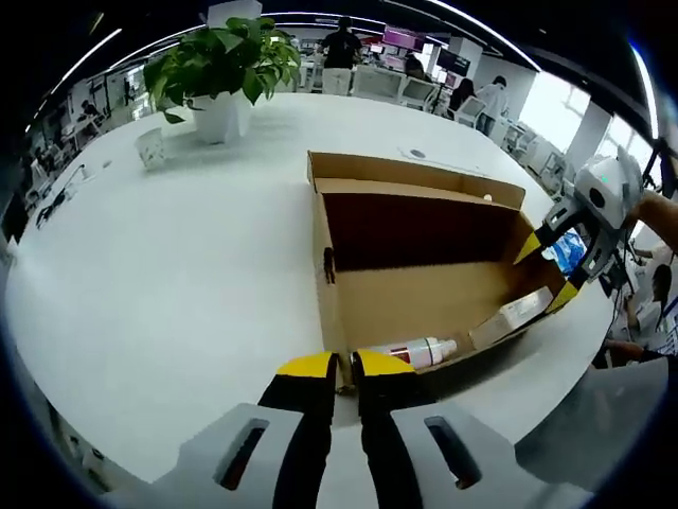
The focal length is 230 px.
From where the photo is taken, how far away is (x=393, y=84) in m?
1.66

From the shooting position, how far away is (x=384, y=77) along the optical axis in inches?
63.68

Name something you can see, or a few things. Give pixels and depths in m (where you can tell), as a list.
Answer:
- red label (404,353)
- blue packet (567,249)
- white round worktop (159,244): 0.227 m
- flat white carton (513,315): 0.167 m

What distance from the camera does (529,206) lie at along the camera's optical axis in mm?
484

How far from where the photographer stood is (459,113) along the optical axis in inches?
91.06

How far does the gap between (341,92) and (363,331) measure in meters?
2.81

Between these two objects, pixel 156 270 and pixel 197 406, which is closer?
pixel 197 406

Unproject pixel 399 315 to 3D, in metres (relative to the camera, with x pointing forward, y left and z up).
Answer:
(0.223, -0.056, -0.067)

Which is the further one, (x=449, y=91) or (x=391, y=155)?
(x=449, y=91)

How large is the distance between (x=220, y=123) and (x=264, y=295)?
0.41m

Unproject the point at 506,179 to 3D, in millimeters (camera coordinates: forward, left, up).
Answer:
(564, -523, 234)

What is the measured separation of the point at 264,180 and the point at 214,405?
32.2cm

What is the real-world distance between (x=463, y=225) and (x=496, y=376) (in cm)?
19.3

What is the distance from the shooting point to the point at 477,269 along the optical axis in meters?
0.28

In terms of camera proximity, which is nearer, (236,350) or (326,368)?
(326,368)

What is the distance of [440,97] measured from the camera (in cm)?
293.3

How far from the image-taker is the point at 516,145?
3.14 metres

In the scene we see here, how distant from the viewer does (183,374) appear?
0.476ft
